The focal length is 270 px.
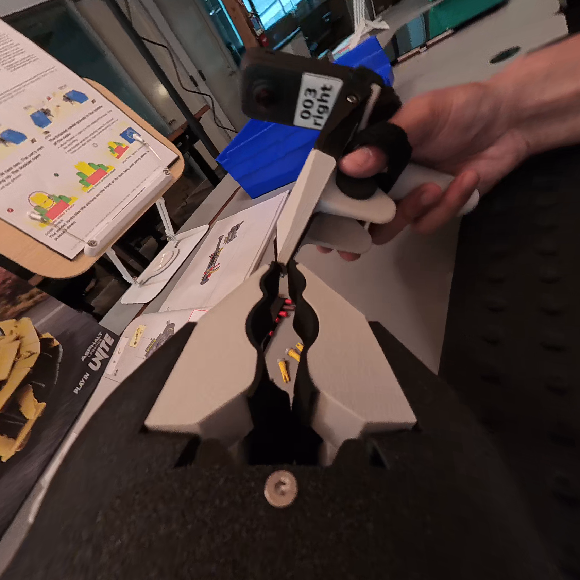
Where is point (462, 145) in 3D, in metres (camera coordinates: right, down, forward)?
(0.116, -0.097, 0.191)

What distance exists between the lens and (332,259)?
30.6 centimetres

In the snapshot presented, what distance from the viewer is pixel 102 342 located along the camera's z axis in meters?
0.42

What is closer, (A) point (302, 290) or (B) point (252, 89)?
(A) point (302, 290)

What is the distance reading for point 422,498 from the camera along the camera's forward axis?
4.8cm

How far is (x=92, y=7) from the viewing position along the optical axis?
136.11 inches

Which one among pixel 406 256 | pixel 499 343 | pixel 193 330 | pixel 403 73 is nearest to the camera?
pixel 193 330

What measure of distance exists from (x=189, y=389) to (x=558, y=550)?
0.459ft

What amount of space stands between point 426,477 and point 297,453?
14.8cm

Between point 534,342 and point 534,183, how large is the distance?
136 mm

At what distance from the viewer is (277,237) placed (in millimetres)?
150

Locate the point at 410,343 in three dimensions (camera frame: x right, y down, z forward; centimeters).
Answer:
(8.6, 3.9, 19.7)

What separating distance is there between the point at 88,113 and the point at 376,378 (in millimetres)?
655

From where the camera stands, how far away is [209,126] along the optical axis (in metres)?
4.68

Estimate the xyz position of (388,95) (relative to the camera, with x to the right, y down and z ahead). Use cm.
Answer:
(7.6, -15.0, 21.9)

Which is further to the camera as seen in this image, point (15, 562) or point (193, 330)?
point (193, 330)

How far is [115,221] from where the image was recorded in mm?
445

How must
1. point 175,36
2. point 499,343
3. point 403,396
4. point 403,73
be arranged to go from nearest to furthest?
point 403,396 < point 499,343 < point 403,73 < point 175,36

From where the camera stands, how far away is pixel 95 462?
0.180 feet

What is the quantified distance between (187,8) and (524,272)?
6473 millimetres

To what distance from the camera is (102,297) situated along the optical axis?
3.11 meters

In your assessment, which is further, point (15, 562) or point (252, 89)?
point (252, 89)

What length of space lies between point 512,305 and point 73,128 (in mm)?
650
